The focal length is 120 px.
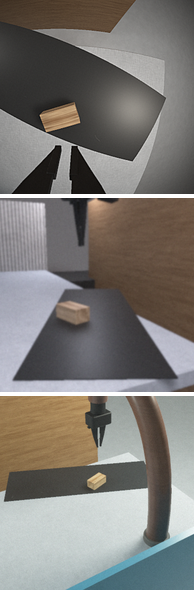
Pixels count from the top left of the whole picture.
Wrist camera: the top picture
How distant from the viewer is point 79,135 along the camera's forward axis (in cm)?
28.0

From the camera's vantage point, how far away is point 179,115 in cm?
113.5

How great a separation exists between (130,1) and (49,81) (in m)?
0.563

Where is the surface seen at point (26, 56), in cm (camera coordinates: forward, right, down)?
(23.0, -16.5, -9.8)

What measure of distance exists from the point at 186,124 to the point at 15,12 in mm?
1998

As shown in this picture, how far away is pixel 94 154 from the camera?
298 mm

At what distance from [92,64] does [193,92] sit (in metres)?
1.534

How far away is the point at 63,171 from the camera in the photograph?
28.8cm

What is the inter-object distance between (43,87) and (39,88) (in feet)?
0.037

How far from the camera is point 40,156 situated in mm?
269

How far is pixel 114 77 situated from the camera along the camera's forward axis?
0.279m

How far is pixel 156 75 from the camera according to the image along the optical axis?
1.001ft

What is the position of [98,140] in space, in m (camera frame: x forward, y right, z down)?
(0.291, 0.006, 0.112)

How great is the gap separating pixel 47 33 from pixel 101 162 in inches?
36.52

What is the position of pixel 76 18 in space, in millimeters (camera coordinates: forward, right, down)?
(646, -115, -517)

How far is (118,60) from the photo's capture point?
0.278 meters

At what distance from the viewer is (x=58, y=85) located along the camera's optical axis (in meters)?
0.255
